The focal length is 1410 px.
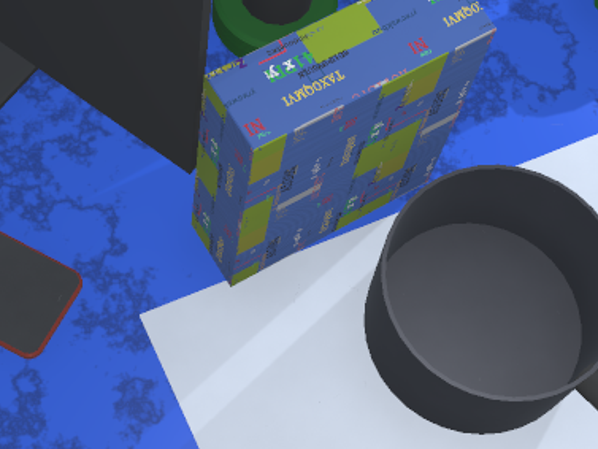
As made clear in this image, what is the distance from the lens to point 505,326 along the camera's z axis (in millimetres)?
1028

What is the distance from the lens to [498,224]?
3.454 feet

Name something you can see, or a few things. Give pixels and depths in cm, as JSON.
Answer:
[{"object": "pot", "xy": [521, 322], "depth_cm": 103.0}]

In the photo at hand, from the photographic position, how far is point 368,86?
2.754 feet

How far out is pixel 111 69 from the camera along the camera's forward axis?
2.928 feet

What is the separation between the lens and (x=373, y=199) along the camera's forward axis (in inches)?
40.55

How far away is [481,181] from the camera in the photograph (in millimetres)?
992

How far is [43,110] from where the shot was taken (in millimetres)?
1061
